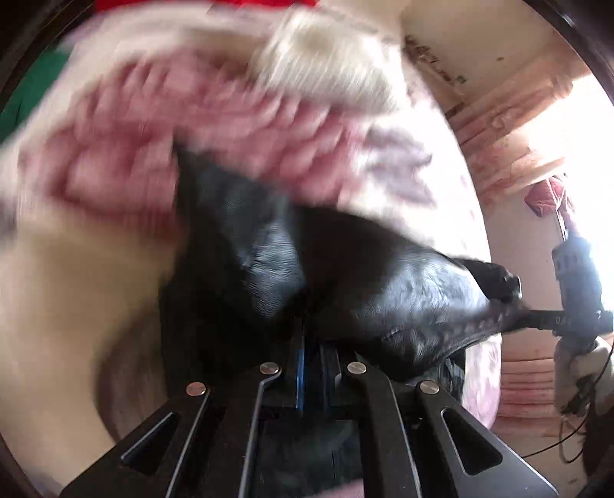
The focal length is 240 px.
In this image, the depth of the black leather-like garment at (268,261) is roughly 5 inches.
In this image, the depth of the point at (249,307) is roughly 5 inches.
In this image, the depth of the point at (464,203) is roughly 18 inches.
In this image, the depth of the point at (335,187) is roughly 11 inches.
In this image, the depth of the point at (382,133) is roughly 14 inches.
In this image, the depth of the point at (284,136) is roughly 10 inches.
